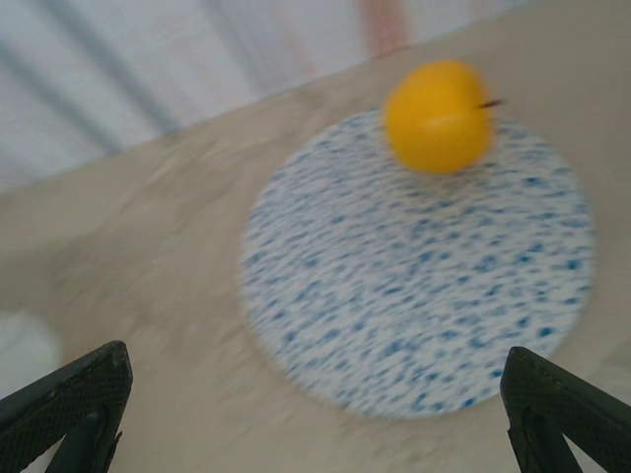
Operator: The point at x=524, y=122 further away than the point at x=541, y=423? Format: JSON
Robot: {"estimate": true}
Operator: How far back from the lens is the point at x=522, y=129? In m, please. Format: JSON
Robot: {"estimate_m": 0.291}
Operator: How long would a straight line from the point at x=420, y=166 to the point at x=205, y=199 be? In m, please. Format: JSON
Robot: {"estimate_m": 0.219}
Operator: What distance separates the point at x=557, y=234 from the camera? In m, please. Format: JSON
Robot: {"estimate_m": 0.251}
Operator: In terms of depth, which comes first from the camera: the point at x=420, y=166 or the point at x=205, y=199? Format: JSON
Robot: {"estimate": "point at x=420, y=166"}
